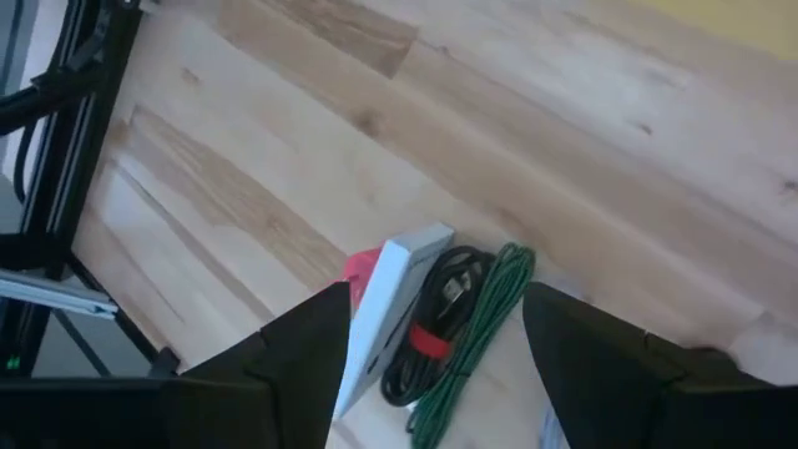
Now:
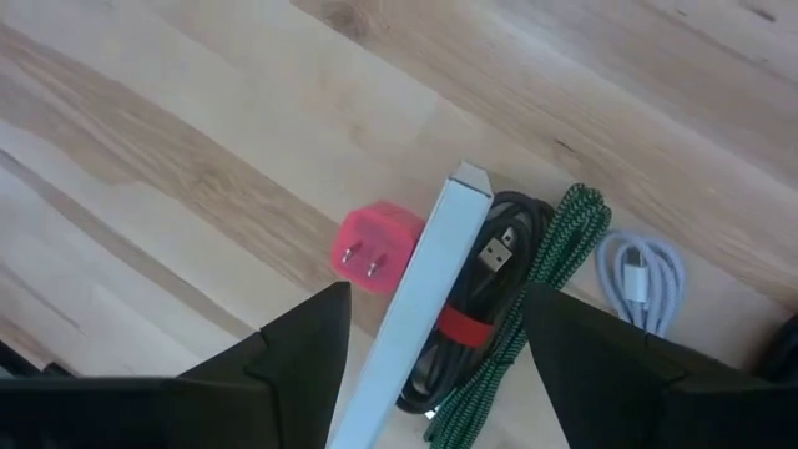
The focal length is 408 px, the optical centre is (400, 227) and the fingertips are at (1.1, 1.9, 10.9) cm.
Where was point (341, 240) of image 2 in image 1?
[346, 272]
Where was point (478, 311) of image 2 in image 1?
[439, 331]
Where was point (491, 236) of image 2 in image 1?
[451, 277]
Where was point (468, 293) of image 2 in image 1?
[433, 317]
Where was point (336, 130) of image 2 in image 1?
[356, 196]
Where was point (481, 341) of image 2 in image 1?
[443, 354]
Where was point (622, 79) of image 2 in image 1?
[546, 168]
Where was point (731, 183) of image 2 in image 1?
[627, 248]
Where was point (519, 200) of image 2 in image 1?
[472, 252]
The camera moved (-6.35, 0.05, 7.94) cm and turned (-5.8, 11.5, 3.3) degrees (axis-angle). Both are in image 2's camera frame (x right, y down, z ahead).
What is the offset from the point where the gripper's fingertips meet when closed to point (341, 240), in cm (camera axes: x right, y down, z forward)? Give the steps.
Same point in image 1: (346, 272)
Lens distortion: small
Without the rotation = (346, 272) rotated by (5.8, -11.5, -3.3) degrees = (261, 237)
Parallax in x = 261 − 341 = -80 px
Pixels from centre = 261 − 400 = -139 px
Depth = (focal length × move right − pixels from centre × move ahead) / parallax = (408 × (-6.35) − (-139) × 7.94) / (-80) = (-2590.8 − (-1103.66)) / (-80) = -1487.14 / (-80) = 18.6 cm
Right of the camera = (x − centre x) × depth / focal length = (341 − 400) × 18.6 / 408 = -2.7 cm
Down from the camera = (y − centre y) × depth / focal length = (240 − 227) × 18.6 / 408 = 0.6 cm
Offset = (right, down, depth) − fingertips = (-2.7, 0.6, 18.6) − (1.1, 1.9, 10.9) = (-3.8, -1.3, 7.7) cm
Between the fingers? no
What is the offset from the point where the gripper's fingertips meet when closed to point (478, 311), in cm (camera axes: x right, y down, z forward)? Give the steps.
Same point in image 1: (439, 331)
Lens distortion: small
Without the rotation = (439, 331) rotated by (5.8, -11.5, -3.3) degrees = (361, 288)
Parallax in x = 361 − 478 = -117 px
Pixels from centre = 361 − 400 = -39 px
Depth = (focal length × move right − pixels from centre × move ahead) / parallax = (408 × (-6.35) − (-39) × 7.94) / (-117) = (-2590.8 − (-309.66)) / (-117) = -2281.14 / (-117) = 19.5 cm
Right of the camera = (x − centre x) × depth / focal length = (478 − 400) × 19.5 / 408 = 3.7 cm
Down from the camera = (y − centre y) × depth / focal length = (311 − 227) × 19.5 / 408 = 4.0 cm
Offset = (right, down, depth) − fingertips = (3.7, 4.0, 19.5) − (1.1, 1.9, 10.9) = (2.6, 2.1, 8.6) cm
Between the fingers? no
